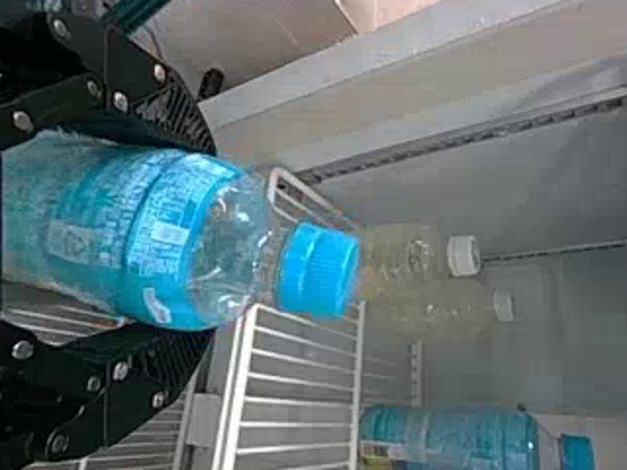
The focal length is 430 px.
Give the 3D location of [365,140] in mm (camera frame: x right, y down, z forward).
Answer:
(42, -75, 334)

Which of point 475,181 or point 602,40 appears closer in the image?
point 602,40

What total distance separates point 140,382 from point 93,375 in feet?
0.064

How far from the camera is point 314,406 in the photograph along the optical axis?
0.380 meters

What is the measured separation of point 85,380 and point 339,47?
0.251 m

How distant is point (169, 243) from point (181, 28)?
48.62 inches

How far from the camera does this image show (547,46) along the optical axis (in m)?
0.229

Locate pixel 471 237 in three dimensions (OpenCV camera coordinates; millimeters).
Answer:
(117, 2, 304)

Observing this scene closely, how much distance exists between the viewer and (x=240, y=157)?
38.0 centimetres

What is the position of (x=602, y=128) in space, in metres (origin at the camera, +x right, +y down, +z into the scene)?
(0.206, -0.076, 0.281)

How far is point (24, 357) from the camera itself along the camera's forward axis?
0.340 feet

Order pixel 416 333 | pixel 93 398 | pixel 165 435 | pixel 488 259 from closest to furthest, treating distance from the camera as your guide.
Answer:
pixel 93 398 < pixel 416 333 < pixel 488 259 < pixel 165 435

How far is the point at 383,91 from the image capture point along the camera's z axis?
0.926ft

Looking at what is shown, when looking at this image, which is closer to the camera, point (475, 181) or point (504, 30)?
point (504, 30)

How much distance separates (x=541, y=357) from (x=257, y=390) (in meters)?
0.364

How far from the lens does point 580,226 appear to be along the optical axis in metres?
0.431

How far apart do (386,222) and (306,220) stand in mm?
105

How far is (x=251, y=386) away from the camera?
0.321 metres

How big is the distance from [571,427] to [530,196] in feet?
0.910

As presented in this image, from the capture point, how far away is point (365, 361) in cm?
46.8

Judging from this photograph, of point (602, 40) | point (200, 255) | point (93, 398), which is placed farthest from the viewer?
point (602, 40)

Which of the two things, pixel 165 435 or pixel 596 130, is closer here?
pixel 596 130

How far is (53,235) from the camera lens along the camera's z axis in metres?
0.153
